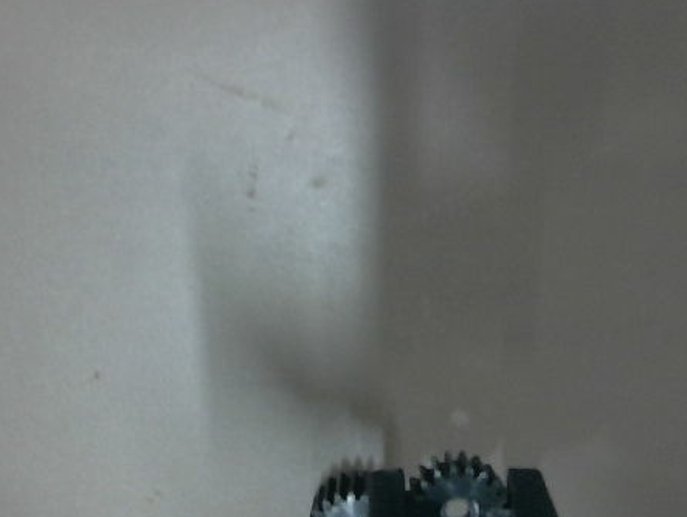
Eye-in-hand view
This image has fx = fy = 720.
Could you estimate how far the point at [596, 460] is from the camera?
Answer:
17.1cm
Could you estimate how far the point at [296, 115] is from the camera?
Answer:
16.0cm
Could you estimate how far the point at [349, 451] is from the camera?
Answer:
17.4cm
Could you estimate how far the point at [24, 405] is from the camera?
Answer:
17.7cm
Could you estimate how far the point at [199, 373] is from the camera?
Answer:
17.3cm
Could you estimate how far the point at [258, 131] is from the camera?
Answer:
16.1cm
